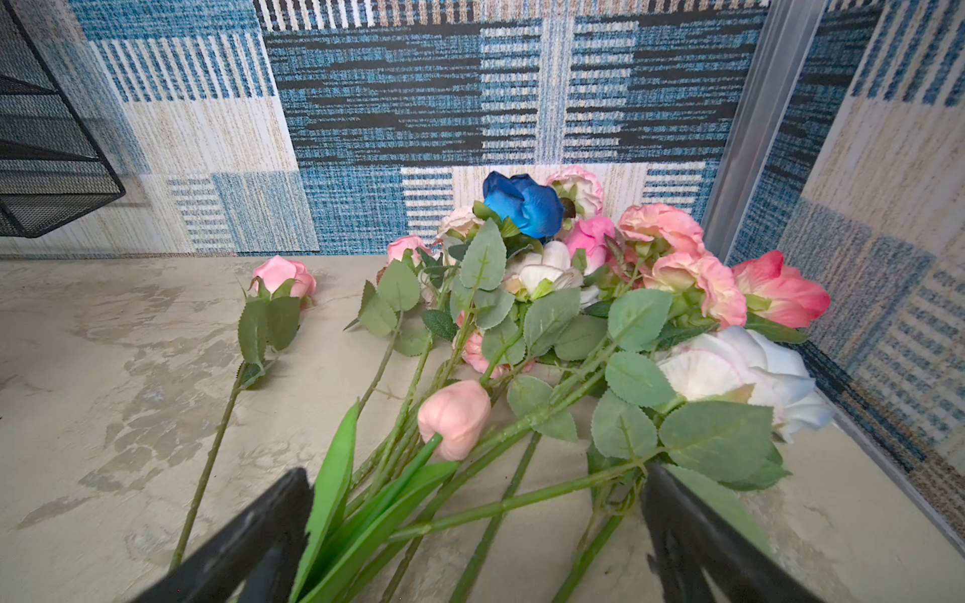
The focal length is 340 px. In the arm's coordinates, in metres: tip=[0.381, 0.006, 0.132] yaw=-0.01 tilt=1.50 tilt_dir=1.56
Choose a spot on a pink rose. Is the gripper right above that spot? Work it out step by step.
Pink rose: at (799, 298)
Spot straight below the gripper: below the picture
Offset right in the picture ~ 0.278 m
Offset up in the picture ~ 0.191 m
Picture right, in the arm's axes = (cos(yaw), sin(yaw)) = (cos(-0.01), sin(-0.01)) = (1.000, -0.010)
Picture up, in the arm's axes = (-sin(yaw), cos(yaw)) = (0.010, 1.000)
Move = offset right * picture right + offset up * picture up = 0.278 * (1.000, -0.010) + 0.191 * (0.010, 1.000) = (0.280, 0.188) m
Goal = tip + move = (0.381, 0.006) + (0.280, 0.188) = (0.661, 0.194) m
Distance to move = sqrt(0.280**2 + 0.188**2) = 0.337 m
Lined up (within 0.02 m)? 0.337 >= 0.02, so no
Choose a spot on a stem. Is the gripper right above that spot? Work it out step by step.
Stem: at (467, 581)
Spot straight below the gripper: below the picture
Offset right in the picture ~ -0.006 m
Offset up in the picture ~ 0.025 m
Picture right, in the arm's axes = (cos(yaw), sin(yaw)) = (cos(-0.01), sin(-0.01)) = (1.000, -0.010)
Picture up, in the arm's axes = (-sin(yaw), cos(yaw)) = (0.010, 1.000)
Move = offset right * picture right + offset up * picture up = -0.006 * (1.000, -0.010) + 0.025 * (0.010, 1.000) = (-0.006, 0.025) m
Goal = tip + move = (0.381, 0.006) + (-0.006, 0.025) = (0.375, 0.031) m
Distance to move = sqrt((-0.006)**2 + 0.025**2) = 0.026 m
Lined up (within 0.02 m)? 0.026 >= 0.02, so no
